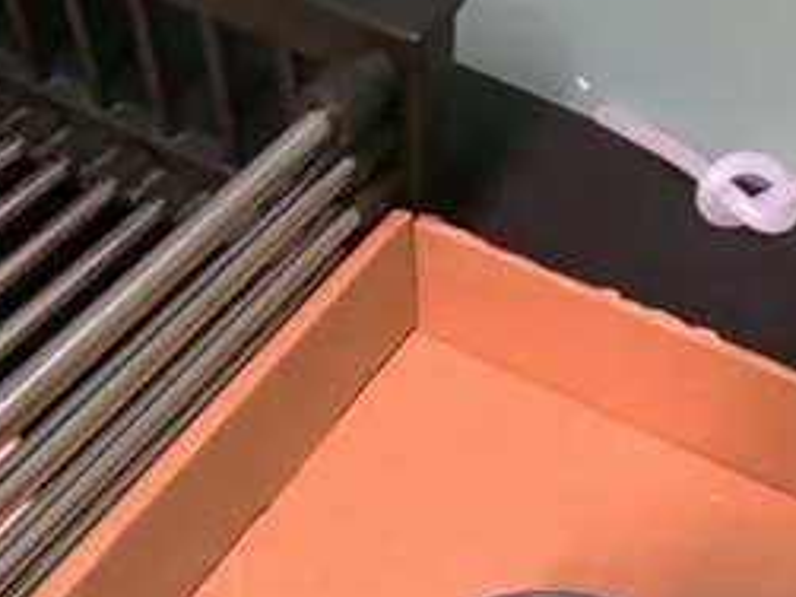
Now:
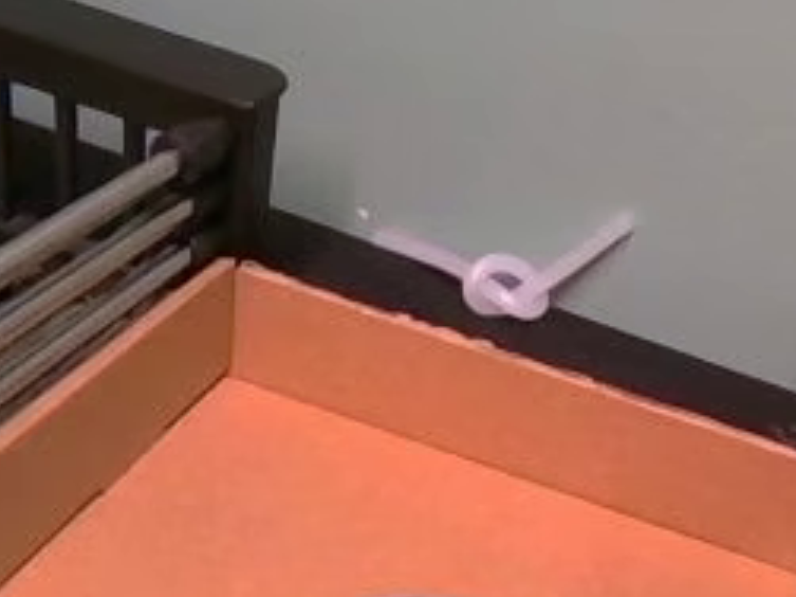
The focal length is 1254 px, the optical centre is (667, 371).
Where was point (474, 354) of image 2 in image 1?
[697, 346]
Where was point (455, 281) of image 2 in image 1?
[688, 180]
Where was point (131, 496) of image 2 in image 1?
[300, 512]
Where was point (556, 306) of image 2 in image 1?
out of view
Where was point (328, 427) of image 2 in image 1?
[527, 405]
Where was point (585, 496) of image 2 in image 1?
out of view
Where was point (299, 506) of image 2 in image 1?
[488, 526]
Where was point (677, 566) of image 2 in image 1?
out of view
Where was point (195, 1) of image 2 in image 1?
out of view
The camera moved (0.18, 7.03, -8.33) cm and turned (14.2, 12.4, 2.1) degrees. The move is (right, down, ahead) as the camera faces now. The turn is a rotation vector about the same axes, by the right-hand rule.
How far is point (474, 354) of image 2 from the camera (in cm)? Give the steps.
Same point in image 1: (697, 346)
Lens distortion: small
With the camera's turn undone = (697, 346) rotated by (-14.2, -12.4, -2.1) degrees = (423, 670)
Shift in y = 670 − 354 = 316 px
Pixels from centre = 670 − 371 = 299 px
Depth = (focal length × move down − pixels from centre × move ahead) ÷ shift = (1254 × 7.03 − 299 × (-8.33)) ÷ 316 = (8815.62 − (-2490.67)) ÷ 316 = 11306.29 ÷ 316 = 35.8 cm
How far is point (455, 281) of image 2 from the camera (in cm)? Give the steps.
Same point in image 1: (688, 180)
Lens distortion: small
With the camera's turn undone = (688, 180) rotated by (-14.2, -12.4, -2.1) degrees = (411, 498)
Shift in y = 498 − 281 = 217 px
Pixels from centre = 498 − 371 = 127 px
Depth = (focal length × move down − pixels from centre × move ahead) ÷ shift = (1254 × 7.03 − 127 × (-8.33)) ÷ 217 = (8815.62 − (-1057.91)) ÷ 217 = 9873.53 ÷ 217 = 45.5 cm
